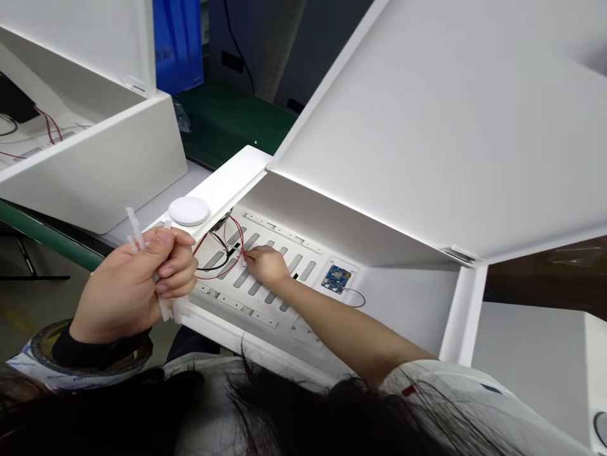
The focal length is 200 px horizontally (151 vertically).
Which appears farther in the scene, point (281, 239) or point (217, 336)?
point (281, 239)

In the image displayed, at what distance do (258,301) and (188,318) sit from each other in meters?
0.286

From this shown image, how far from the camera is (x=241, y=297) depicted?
42.8cm

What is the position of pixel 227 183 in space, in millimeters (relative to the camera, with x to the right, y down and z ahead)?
(-104, -82, 254)

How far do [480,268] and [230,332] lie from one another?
0.365 m

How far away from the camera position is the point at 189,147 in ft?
1.664

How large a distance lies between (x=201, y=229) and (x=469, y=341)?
1.216 feet

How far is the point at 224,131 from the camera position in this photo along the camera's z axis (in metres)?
0.573

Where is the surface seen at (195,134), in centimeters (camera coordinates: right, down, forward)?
(-32.2, -37.9, 53.5)

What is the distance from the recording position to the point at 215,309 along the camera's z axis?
38.2cm

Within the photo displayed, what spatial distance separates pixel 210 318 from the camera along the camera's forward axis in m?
0.196

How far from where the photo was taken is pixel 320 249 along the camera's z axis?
1.798ft

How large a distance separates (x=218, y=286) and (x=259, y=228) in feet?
0.685

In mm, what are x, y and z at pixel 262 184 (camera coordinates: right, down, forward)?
(-108, -149, 508)

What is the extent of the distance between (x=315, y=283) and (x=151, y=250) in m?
0.437

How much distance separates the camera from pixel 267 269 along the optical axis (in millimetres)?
390

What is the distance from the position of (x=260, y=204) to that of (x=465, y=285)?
1.341 feet

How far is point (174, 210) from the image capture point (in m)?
0.198

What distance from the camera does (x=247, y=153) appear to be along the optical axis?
284 millimetres
